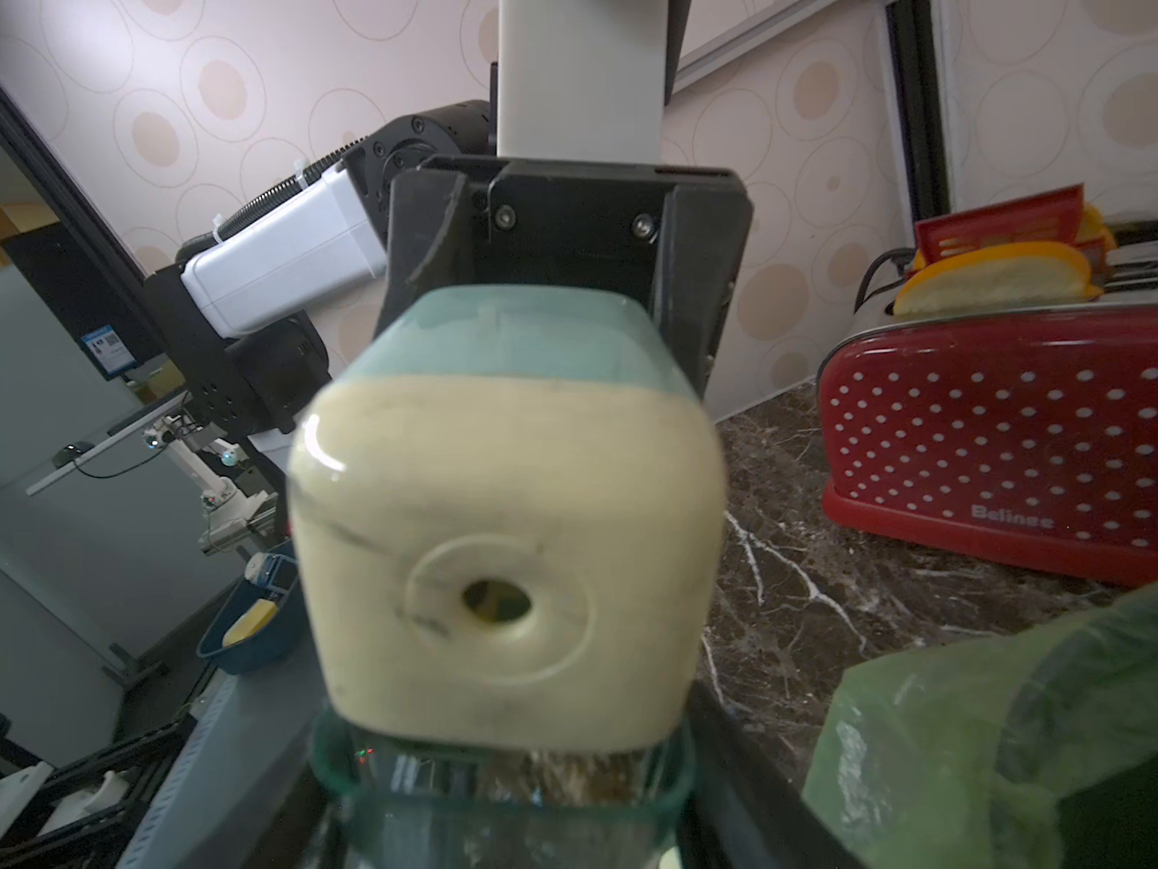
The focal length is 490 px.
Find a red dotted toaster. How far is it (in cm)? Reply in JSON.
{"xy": [1017, 432], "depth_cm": 33.1}
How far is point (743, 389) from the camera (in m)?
0.784
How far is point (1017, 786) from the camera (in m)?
0.116
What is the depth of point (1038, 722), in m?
0.125
